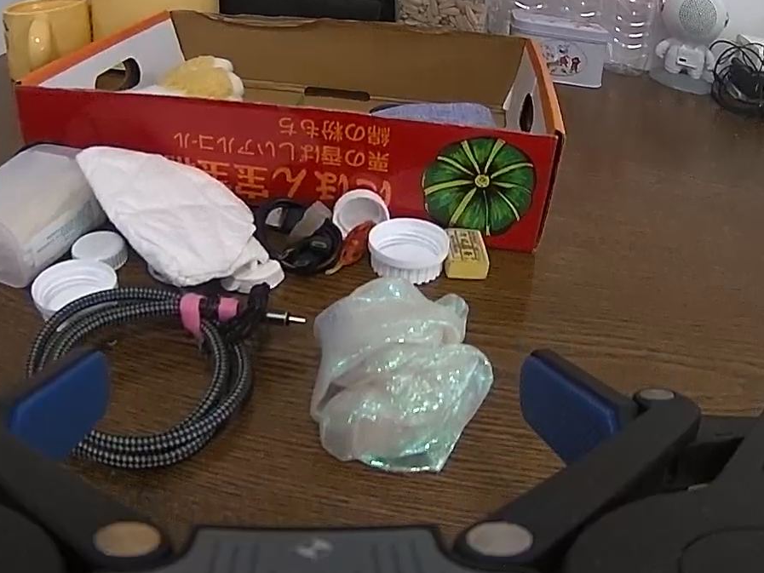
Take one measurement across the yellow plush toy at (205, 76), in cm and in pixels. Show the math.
Real size ≈ 5.3 cm
Edge pixels: (164, 74), (241, 79)
Size in pixels = √((241 - 164)² + (79 - 74)²) = 77 px
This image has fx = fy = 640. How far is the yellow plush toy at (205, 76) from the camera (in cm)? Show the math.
Depth = focal length × real size / size in pixels = 640 × 5.3 / 77 = 44.1 cm
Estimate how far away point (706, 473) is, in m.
0.076
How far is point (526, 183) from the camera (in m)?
0.315
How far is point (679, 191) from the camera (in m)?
0.409
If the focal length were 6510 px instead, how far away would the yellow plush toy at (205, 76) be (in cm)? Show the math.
Depth = focal length × real size / size in pixels = 6510 × 5.3 / 77 = 448.1 cm
